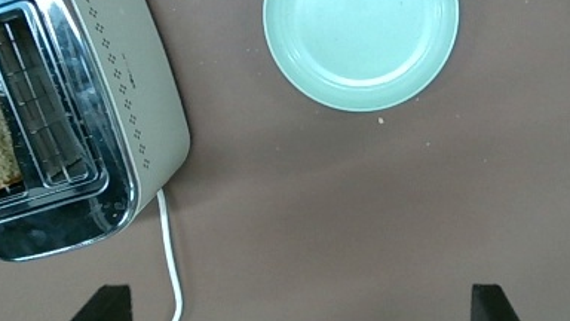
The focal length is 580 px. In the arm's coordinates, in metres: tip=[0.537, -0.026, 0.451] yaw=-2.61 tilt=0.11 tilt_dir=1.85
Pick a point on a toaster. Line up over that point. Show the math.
Toaster: at (54, 21)
Going straight down, the gripper lands at: (342, 53)
Gap right in the picture ≈ -0.211 m
Gap up in the picture ≈ 0.055 m
Picture right, in the arm's axes = (cos(yaw), sin(yaw)) = (cos(-2.61), sin(-2.61)) = (-0.862, -0.507)
Picture up, in the arm's axes = (-sin(yaw), cos(yaw)) = (0.507, -0.862)
Move = gap right × picture right + gap up × picture up = -0.211 × (-0.862, -0.507) + 0.055 × (0.507, -0.862) = (0.210, 0.060) m
Target = tip + move = (0.537, -0.026) + (0.210, 0.060) = (0.747, 0.034) m
Length of the move = √(0.210² + 0.060²) = 0.218 m
Lined up before the move (within 0.02 m)? 0.218 ≥ 0.02, so no
